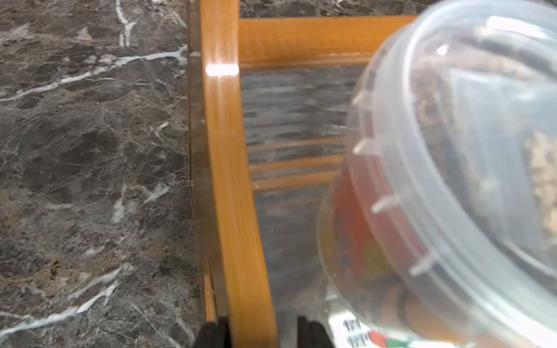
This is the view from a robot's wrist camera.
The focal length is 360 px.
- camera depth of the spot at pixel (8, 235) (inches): 9.5
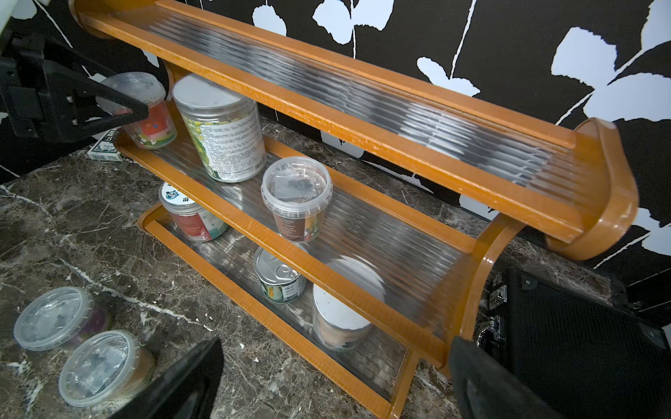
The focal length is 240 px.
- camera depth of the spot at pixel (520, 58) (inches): 13.9
